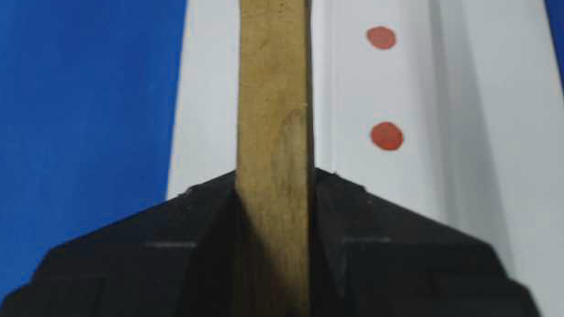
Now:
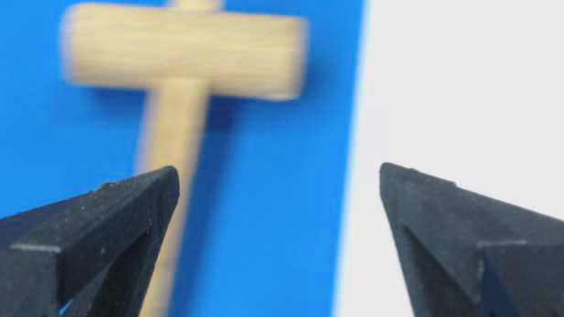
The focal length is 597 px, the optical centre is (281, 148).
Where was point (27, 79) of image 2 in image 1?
out of view
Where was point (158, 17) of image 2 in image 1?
out of view
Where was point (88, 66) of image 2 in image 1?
out of view
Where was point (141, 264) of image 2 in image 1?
on the gripper
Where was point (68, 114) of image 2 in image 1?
out of view
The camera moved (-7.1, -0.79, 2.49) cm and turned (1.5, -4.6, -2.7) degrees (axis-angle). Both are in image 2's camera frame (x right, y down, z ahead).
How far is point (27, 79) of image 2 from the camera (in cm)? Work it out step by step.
In image 1: out of view, so can't triangulate
Estimated depth ≈ 32.0 cm
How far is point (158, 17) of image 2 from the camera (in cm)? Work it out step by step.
In image 1: out of view, so can't triangulate
Estimated depth ≈ 29.7 cm
